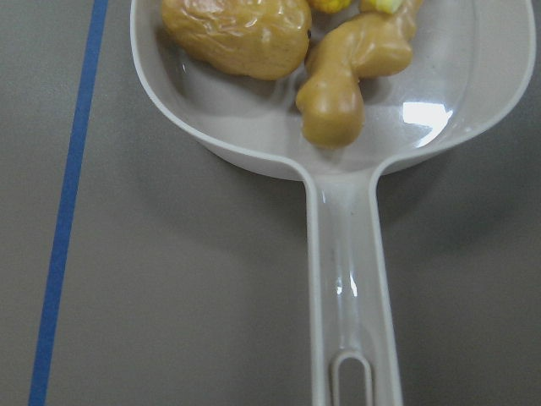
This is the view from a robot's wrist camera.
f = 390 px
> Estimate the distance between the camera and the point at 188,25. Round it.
23 cm.
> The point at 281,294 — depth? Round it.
23 cm.
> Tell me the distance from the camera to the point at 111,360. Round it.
22 cm.
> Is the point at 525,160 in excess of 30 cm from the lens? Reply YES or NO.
NO.
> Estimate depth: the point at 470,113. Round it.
23 cm.
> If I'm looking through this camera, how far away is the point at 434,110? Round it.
24 cm.
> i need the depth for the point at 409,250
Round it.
23 cm.
